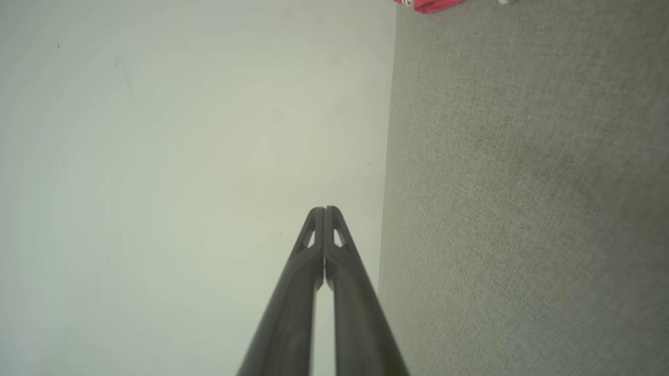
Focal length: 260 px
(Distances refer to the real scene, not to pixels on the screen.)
| the spot at pixel (613, 308) to the spot at pixel (616, 321) dist | 0.2 inches. |
| depth to the spot at pixel (616, 321) | 4.5 inches. |
| the spot at pixel (616, 228) range from camera | 4.5 inches. |
| depth of the spot at pixel (620, 200) | 4.4 inches. |
| lens-to-spot at pixel (615, 78) distance | 4.4 inches. |
